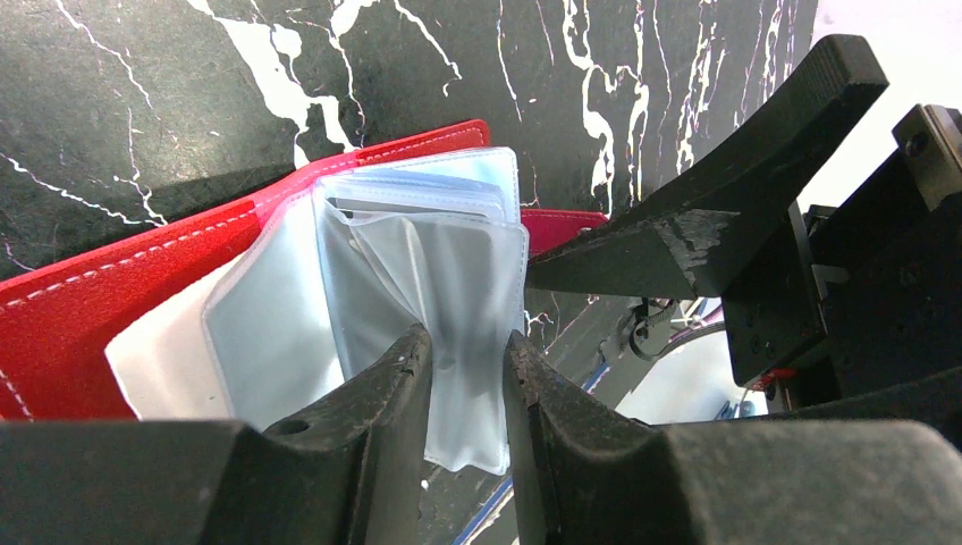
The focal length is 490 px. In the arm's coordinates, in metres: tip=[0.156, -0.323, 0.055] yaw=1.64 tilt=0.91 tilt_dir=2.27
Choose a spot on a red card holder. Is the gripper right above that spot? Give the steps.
Red card holder: at (75, 301)
Spot straight below the gripper: (464, 335)
Gap right in the image ≈ -0.084 m
Gap up in the image ≈ 0.028 m
Image right, in the arm's axes = (cos(yaw), sin(yaw)) = (cos(1.64), sin(1.64)) = (-0.069, 0.998)
Image up, in the arm's axes = (-sin(yaw), cos(yaw)) = (-0.998, -0.069)
Move = gap right * image right + gap up * image up = -0.084 * (-0.069, 0.998) + 0.028 * (-0.998, -0.069) = (-0.022, -0.086) m
New position = tip + move = (0.156, -0.323) + (-0.022, -0.086) = (0.134, -0.409) m
Distance to move = sqrt((-0.022)^2 + (-0.086)^2) = 0.089 m
Lined up (within 0.02 m)? 0.089 >= 0.02, so no
